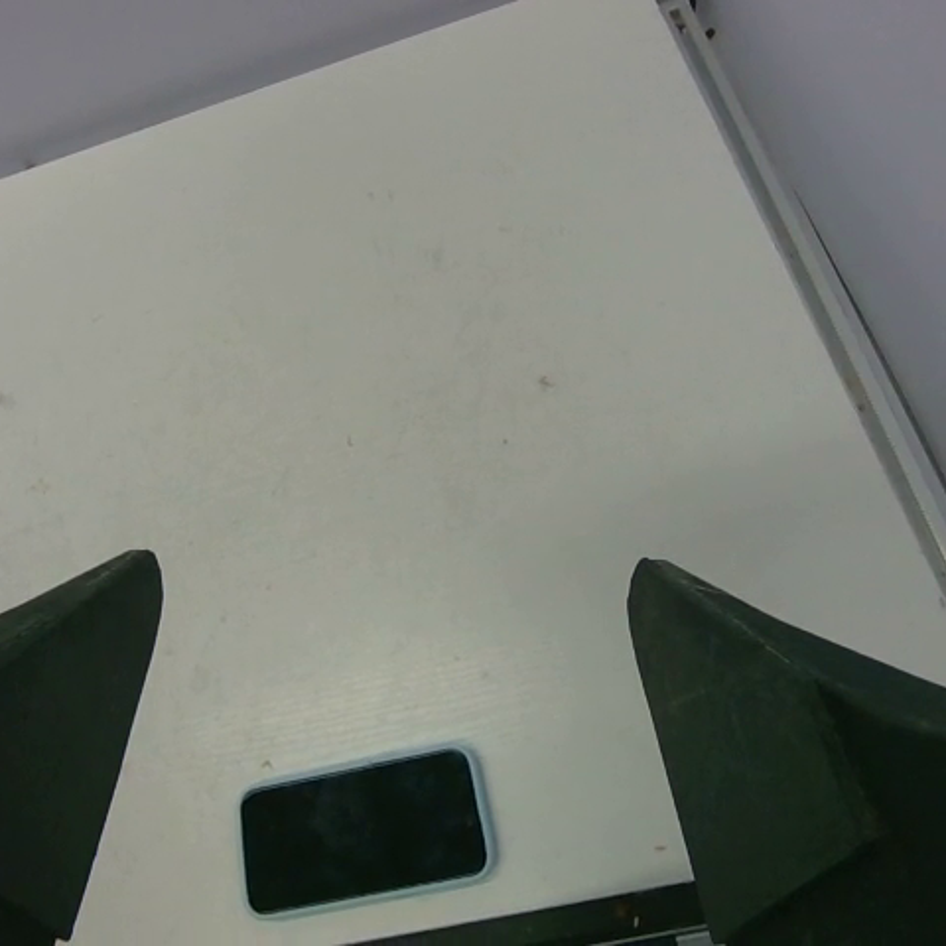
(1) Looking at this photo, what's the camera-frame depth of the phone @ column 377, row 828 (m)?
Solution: Roughly 0.456 m.
